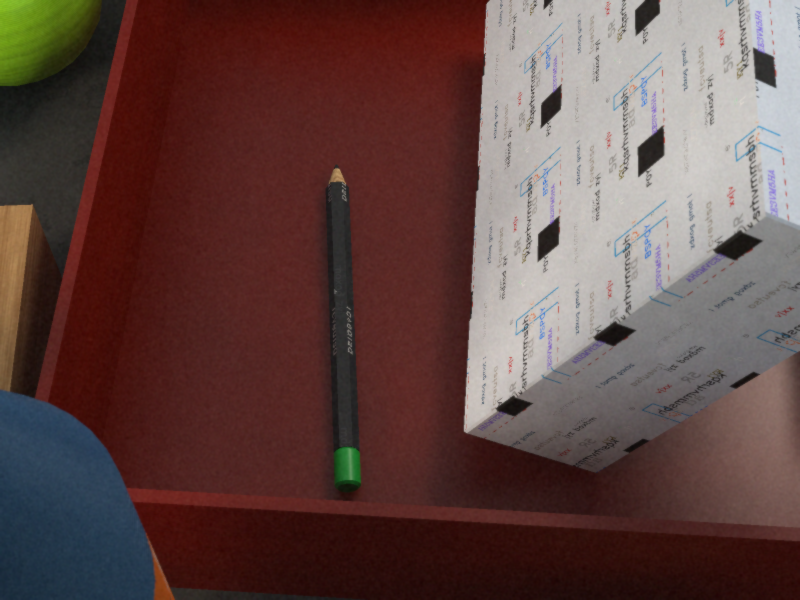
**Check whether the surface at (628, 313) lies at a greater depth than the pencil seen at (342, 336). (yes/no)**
no

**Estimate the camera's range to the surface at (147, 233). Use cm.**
58.8 centimetres

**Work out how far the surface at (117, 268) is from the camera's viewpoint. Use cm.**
54.8 centimetres

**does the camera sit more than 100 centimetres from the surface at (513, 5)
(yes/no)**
no

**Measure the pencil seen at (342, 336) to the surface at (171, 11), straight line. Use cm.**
17.2 centimetres

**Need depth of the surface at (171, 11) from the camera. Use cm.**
61.8 centimetres

